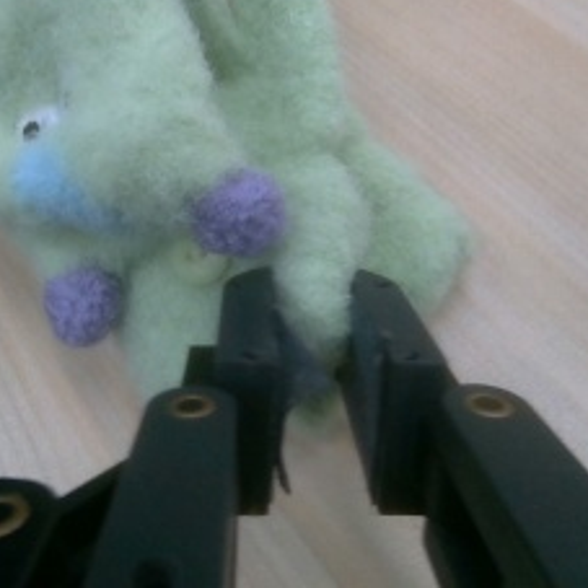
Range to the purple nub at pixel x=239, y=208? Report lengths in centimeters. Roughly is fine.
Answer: 9 centimeters
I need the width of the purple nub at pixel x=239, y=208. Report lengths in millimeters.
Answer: 14 millimeters
